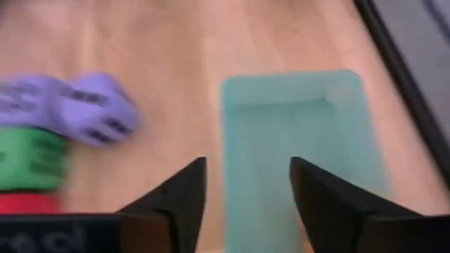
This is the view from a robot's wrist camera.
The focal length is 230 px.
Input: If this photo were printed mirror-reversed across a two-page spread, which page would the purple die at (100, 115) be on, left or right?
Output: Right
Input: Turn the image upside down: which of the red die at (17, 203) or the purple die at (100, 115) would now appear lower?
Output: The purple die
Input: Quick one, camera's view: which side of the purple die at (100, 115) is farther from the gripper, left or right?
Output: Left
Input: When packing items in order from the camera's right side to its left side, would the gripper be packed after the red die at (17, 203)?
Output: No
Input: Measuring sideways from the red die at (17, 203), which edge of the frame, left or right, could a ruler reach only in the longest distance?
Output: Right
